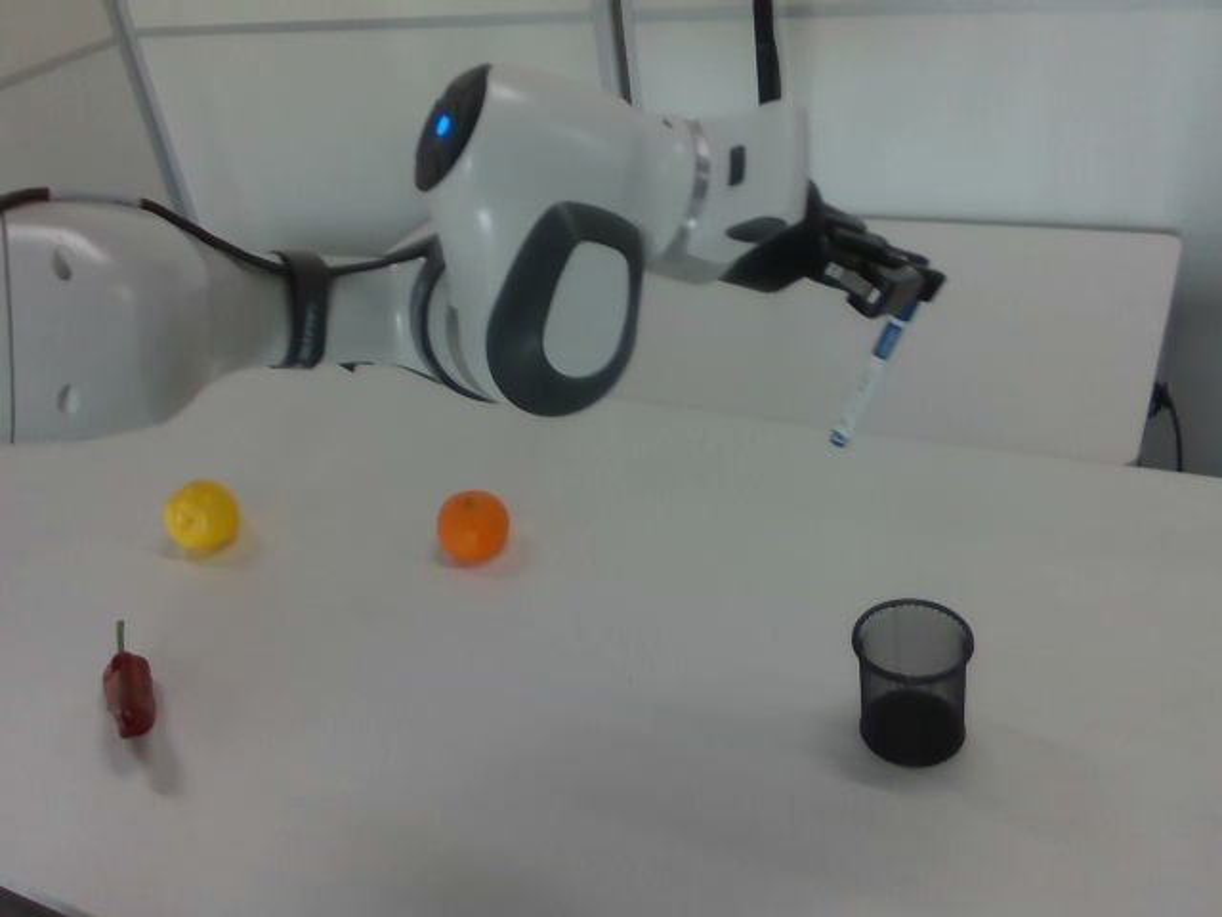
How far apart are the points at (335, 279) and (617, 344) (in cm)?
16.9
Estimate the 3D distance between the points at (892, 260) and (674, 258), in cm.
16.7
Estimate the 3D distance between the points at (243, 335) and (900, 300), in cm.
39.7
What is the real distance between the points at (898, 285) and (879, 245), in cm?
4.2
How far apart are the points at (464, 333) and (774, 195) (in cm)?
17.6
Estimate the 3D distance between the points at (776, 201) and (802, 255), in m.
0.086
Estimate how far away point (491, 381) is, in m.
0.605
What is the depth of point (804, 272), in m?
0.691
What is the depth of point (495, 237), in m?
0.584
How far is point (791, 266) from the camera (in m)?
0.685
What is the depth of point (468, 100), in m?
0.572
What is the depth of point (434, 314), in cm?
64.1
